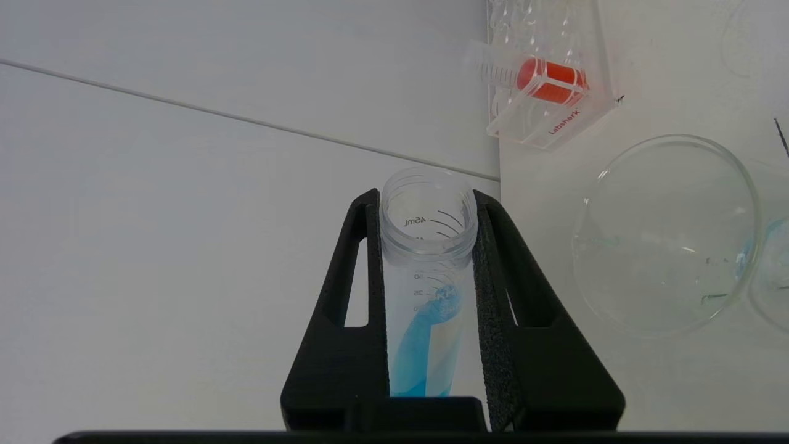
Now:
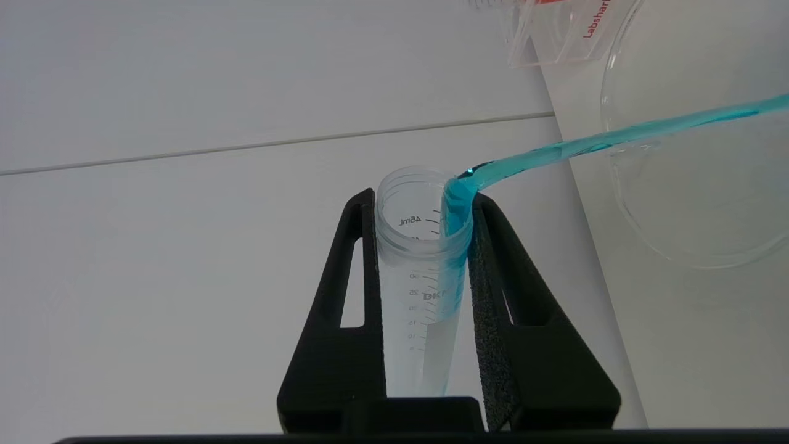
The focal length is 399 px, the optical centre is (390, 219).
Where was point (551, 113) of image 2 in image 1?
[497, 179]
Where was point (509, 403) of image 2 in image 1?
on the gripper
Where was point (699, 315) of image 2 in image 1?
hidden
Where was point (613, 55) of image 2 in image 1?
[563, 154]
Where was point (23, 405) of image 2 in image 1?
out of view
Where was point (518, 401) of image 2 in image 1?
on the gripper
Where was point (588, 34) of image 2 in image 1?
[552, 132]
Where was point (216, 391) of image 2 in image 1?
[115, 354]
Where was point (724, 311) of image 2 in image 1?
hidden
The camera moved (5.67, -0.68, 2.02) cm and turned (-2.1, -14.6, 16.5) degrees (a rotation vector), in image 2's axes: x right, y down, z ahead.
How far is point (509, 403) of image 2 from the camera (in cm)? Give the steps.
Match in image 1: it moves with the camera, so can't triangulate
Estimated depth ≈ 7.0 cm
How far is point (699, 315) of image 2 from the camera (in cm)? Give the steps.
Match in image 1: hidden, so can't triangulate
Estimated depth ≈ 27.0 cm
